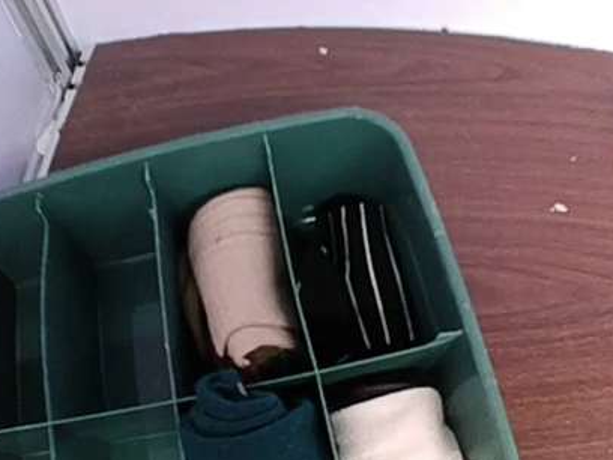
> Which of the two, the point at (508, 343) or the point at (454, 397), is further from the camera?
point at (508, 343)
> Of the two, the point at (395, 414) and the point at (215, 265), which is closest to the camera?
point at (395, 414)
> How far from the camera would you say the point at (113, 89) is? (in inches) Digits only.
15.0
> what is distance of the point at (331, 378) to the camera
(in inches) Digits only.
8.1
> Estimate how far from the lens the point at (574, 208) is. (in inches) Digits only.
12.1
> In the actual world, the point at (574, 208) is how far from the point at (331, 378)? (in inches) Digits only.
8.4
